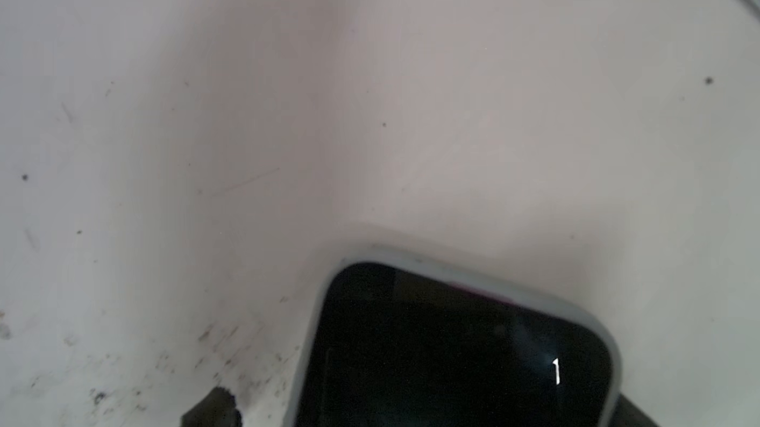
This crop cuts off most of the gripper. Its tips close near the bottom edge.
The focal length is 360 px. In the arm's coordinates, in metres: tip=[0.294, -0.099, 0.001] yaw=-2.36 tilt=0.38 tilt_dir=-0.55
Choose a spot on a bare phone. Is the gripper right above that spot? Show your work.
Bare phone: at (456, 391)
Spot straight below the gripper: (412, 410)
Error right in the image ≈ 0.011 m
Error up in the image ≈ 0.009 m
Image right, in the arm's axes = (cos(yaw), sin(yaw)) = (cos(-2.36), sin(-2.36)) = (-0.710, -0.704)
Image up, in the arm's axes = (-sin(yaw), cos(yaw)) = (0.704, -0.710)
Move = error right × image right + error up × image up = 0.011 × (-0.710, -0.704) + 0.009 × (0.704, -0.710) = (-0.001, -0.014) m
New position = tip + move = (0.294, -0.099) + (-0.001, -0.014) = (0.293, -0.113) m
Distance to move = √((-0.001)² + (-0.014)²) = 0.014 m
Lined up (within 0.02 m)? 0.014 < 0.02, so yes
